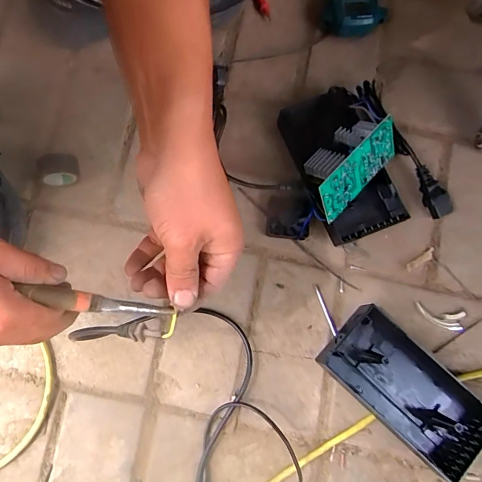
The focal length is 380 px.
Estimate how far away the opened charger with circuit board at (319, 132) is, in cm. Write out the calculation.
Endpoints: (311, 97), (372, 233)
Physical size ≈ 17.6 cm
Apparent size = √((372 - 311)² + (233 - 97)²) = 149 px
Distance = focal length · physical size / apparent size = 380 · 17.6 / 149 = 44.9 cm
